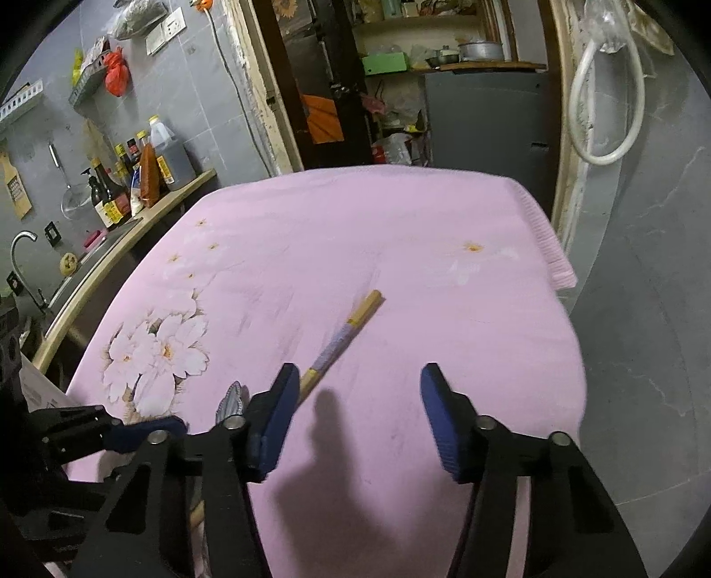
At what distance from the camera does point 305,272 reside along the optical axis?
8.07 inches

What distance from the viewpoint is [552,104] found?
539 mm

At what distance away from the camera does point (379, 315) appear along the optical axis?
16.3cm

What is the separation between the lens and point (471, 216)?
0.214 meters

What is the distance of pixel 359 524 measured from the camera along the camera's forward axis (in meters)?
0.087

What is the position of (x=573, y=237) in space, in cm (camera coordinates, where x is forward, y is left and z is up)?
(51.9, -54.9, 15.9)

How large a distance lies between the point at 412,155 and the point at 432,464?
5.033 ft

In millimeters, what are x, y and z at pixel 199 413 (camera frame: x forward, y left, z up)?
(138, 97, -70)

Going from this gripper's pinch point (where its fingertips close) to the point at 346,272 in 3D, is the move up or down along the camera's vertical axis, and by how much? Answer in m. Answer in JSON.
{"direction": "up", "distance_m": 0.056}

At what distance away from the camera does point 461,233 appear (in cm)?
20.1

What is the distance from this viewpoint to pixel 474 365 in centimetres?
12.7

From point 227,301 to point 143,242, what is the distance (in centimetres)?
67.7

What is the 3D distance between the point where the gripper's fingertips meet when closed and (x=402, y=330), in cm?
3.9

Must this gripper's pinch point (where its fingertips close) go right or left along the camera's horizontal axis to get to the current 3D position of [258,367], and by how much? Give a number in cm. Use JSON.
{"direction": "left", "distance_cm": 6.0}

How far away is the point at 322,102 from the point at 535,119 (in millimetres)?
979

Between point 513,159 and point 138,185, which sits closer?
point 138,185

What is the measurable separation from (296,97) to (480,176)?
0.601 m

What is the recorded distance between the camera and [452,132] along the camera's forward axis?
72.7 centimetres

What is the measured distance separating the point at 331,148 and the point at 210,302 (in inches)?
52.20

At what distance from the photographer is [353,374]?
0.459ft

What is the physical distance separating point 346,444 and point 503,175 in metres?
0.980

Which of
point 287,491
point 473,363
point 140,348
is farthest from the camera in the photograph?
point 140,348

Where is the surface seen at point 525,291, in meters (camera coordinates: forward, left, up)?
(0.150, -0.107, 0.006)

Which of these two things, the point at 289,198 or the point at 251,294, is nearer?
the point at 251,294

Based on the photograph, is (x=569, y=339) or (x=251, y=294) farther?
(x=251, y=294)

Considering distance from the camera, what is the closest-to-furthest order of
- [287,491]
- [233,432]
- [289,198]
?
[233,432], [287,491], [289,198]

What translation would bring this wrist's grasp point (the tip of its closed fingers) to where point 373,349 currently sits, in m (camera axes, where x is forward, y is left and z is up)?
(0.018, -0.008, 0.010)
